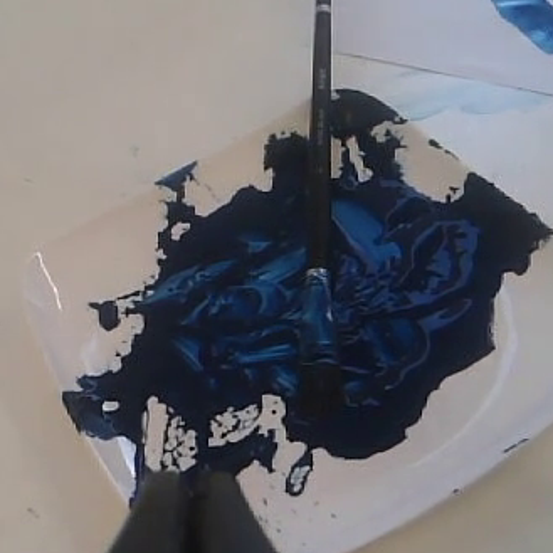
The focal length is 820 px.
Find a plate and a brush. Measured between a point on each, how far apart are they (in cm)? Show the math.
Plate: pixel (478, 325), depth ≈ 38.8 cm
Brush: pixel (318, 345), depth ≈ 39.8 cm
Gap in the image plane ≈ 7.3 cm
Depth gap = 39.8 − 38.8 = 1.0 cm
Total distance = √(gap in the image plane² + depth gap²) = √(7.3² + 1.0²) = 7.4 cm
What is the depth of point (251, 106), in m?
0.532
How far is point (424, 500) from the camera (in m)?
0.340
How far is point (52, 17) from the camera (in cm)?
65.0
